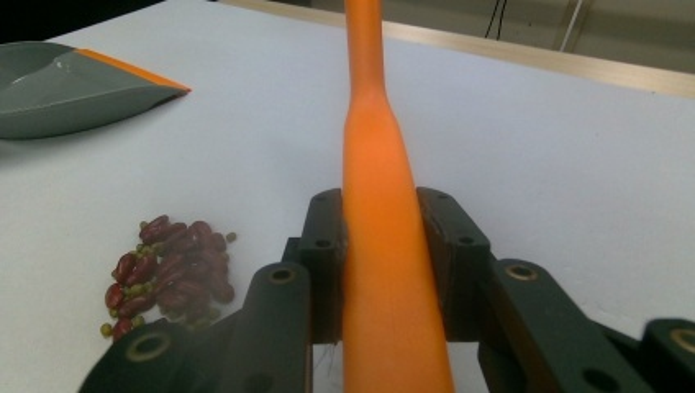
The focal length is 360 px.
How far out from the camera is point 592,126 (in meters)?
0.243

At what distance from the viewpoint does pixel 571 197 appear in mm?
196

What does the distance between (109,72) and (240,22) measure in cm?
17.1

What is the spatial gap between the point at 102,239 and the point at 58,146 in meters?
0.117

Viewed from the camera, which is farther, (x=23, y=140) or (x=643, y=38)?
(x=643, y=38)

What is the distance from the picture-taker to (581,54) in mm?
1186

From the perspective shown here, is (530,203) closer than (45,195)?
Yes

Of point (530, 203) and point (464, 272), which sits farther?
point (530, 203)

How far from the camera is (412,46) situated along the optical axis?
1.167ft

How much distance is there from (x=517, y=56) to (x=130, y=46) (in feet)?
1.375

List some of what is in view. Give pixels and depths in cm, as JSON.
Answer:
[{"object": "orange brush handle", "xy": [386, 246], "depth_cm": 8.6}]

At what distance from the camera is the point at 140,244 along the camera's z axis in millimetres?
183

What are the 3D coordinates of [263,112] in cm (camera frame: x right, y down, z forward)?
(-6.5, -6.5, 27.6)

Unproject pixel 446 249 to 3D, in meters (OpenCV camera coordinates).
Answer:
(0.021, 0.012, 0.077)

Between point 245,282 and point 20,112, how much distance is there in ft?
0.657

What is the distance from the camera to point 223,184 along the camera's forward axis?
216 millimetres

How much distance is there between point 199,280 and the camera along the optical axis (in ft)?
0.533

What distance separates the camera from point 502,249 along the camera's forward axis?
6.79 inches
